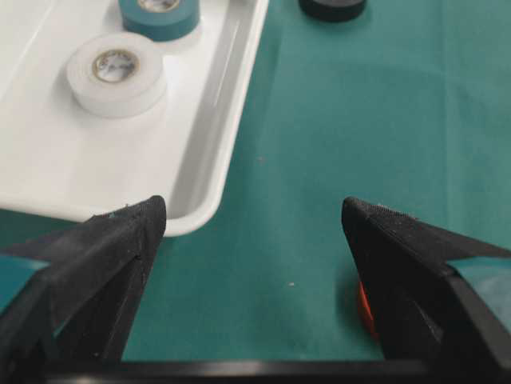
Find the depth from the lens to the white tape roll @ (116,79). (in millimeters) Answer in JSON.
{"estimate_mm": 408}

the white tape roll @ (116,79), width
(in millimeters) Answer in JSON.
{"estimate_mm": 72}

